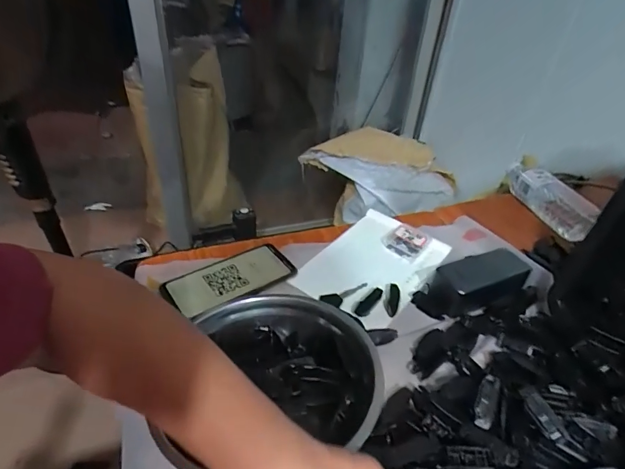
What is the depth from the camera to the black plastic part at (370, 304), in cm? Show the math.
Opposite edges: (380, 288), (357, 316)
Physical span across the view ≈ 4.6 cm
Apparent span = √((380 - 357)² + (316 - 288)²) = 36 px
Focal length ≈ 400 px
Depth = focal length · physical span / apparent span = 400 · 4.6 / 36 = 51.1 cm
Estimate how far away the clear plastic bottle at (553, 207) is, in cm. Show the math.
Opposite edges: (507, 170), (590, 229)
Physical span across the view ≈ 18.5 cm
Apparent span = √((590 - 507)² + (229 - 170)²) = 102 px
Depth = focal length · physical span / apparent span = 400 · 18.5 / 102 = 72.5 cm
